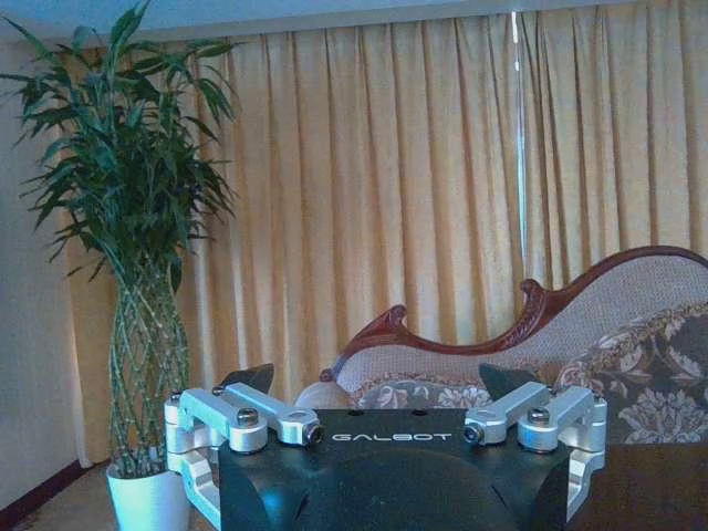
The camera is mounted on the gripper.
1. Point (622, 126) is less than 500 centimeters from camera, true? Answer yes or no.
yes
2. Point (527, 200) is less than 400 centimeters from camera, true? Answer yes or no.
yes
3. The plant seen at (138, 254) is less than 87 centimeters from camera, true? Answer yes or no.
no
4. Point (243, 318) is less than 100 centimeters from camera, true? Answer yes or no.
no
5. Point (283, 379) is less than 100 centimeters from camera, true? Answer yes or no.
no
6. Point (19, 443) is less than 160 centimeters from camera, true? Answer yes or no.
no
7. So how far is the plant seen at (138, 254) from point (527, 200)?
roughly 187 centimeters
